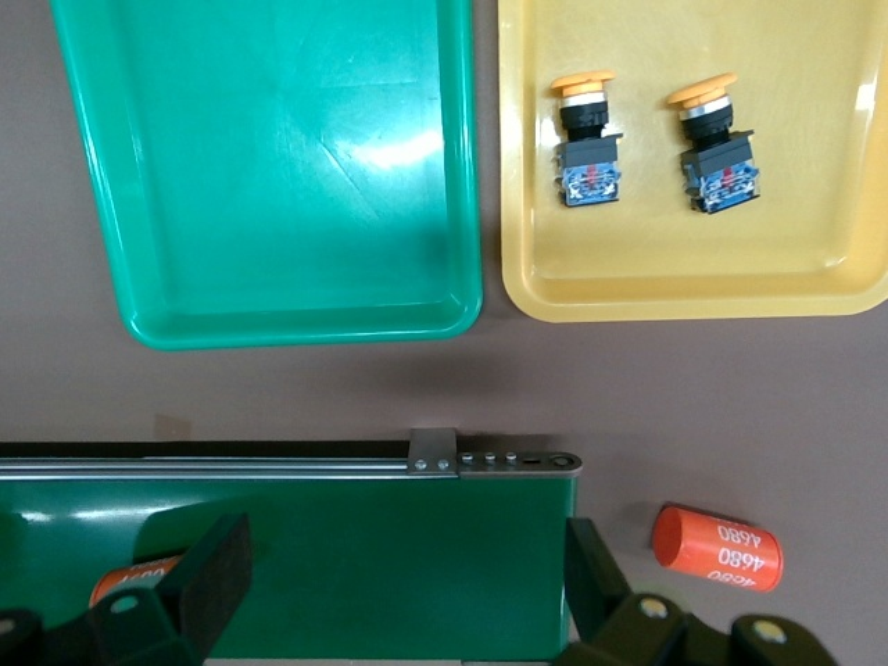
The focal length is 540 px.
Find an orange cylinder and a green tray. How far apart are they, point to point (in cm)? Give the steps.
Orange cylinder: pixel (698, 544), depth ≈ 39.5 cm
Green tray: pixel (279, 144), depth ≈ 36.1 cm
Offset across the image ≈ 41.3 cm
Depth offset = 39.5 − 36.1 = 3.4 cm
Distance = √(offset across the image² + depth offset²) = √(41.3² + 3.4²) = 41.4 cm
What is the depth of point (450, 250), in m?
0.374
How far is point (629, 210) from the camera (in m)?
0.367
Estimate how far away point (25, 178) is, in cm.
37.2
